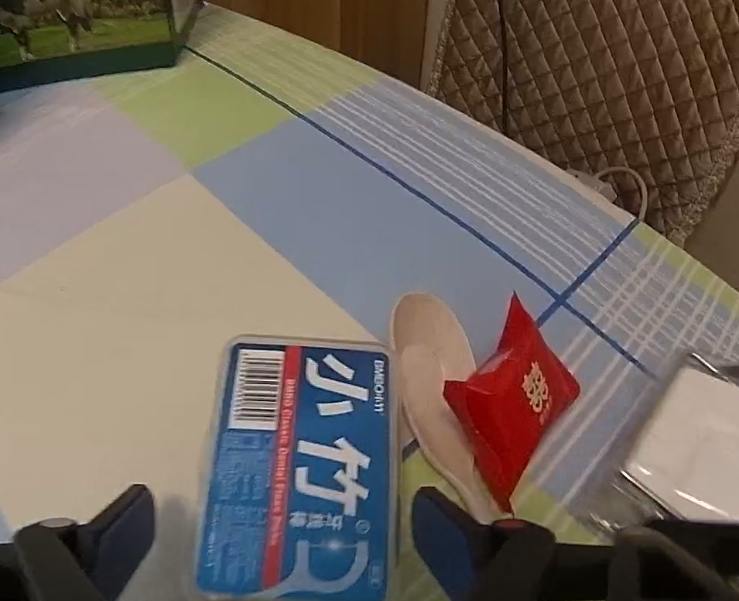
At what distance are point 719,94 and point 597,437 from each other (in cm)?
53.1

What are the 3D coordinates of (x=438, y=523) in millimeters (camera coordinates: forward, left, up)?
(113, -15, -46)

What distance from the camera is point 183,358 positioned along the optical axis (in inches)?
7.92

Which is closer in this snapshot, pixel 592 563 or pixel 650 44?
pixel 592 563

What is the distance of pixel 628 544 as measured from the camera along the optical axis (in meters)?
0.085

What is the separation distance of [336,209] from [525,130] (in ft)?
1.792

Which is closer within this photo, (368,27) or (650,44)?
(650,44)

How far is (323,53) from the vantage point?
36.6 centimetres

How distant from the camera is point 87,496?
0.533ft

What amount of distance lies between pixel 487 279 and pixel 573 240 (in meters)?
0.055

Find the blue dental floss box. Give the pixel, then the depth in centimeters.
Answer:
[299, 475], 14.3 centimeters

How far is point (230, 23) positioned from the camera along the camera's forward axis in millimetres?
397

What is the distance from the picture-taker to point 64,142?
28.8cm

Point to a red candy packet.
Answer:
(516, 398)

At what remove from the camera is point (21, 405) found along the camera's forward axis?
0.595 feet

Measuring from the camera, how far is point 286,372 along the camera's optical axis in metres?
0.162

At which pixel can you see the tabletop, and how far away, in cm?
[48,297], 21.4 cm

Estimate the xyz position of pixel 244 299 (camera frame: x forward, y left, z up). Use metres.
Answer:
(0.221, 0.048, 0.001)

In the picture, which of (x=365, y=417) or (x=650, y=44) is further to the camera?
(x=650, y=44)

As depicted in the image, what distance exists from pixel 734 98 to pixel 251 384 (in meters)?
0.616
